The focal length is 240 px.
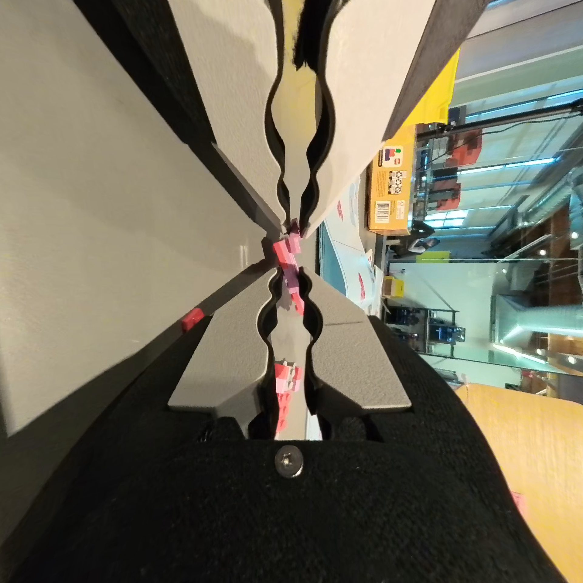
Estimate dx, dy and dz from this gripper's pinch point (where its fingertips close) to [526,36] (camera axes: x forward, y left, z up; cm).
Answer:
(208.3, -215.1, 232.0)

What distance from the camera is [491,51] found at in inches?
92.50

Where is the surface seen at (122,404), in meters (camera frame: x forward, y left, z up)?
(0.065, 0.045, -0.030)

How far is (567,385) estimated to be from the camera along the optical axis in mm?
2855

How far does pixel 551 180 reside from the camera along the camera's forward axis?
447.0 cm

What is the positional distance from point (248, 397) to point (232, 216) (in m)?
0.085

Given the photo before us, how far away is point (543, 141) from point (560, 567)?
556.5 cm

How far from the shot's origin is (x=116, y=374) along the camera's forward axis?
0.252 ft

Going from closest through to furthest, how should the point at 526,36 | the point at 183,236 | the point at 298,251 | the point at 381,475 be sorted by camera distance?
1. the point at 381,475
2. the point at 183,236
3. the point at 298,251
4. the point at 526,36

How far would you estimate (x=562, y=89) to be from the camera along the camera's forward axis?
293.9cm

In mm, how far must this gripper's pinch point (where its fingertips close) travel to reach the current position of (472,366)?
5698

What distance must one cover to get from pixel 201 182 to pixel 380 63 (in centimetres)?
7.3

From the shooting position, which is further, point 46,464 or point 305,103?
point 305,103

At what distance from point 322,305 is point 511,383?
5.675 meters

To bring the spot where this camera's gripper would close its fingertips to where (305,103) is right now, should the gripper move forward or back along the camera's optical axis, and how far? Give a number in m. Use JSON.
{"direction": "forward", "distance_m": 0.029}

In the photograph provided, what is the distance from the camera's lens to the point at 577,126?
11.176 ft

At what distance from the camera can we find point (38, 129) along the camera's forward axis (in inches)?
2.30

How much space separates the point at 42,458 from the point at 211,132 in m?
0.105

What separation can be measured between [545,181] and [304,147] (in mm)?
6752

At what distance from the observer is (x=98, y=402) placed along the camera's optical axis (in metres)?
0.073

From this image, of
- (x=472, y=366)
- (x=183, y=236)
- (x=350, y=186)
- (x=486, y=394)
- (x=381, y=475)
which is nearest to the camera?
(x=381, y=475)

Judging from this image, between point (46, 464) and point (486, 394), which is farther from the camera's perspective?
point (486, 394)

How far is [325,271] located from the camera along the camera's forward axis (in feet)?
0.730

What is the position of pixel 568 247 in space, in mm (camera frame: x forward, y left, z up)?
(3938, -4465, 716)

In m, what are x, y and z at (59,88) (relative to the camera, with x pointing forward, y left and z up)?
(0.061, 0.058, 0.051)

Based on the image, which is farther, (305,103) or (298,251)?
(305,103)

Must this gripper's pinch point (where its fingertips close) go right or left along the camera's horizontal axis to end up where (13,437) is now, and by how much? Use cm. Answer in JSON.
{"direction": "left", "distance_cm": 6.5}
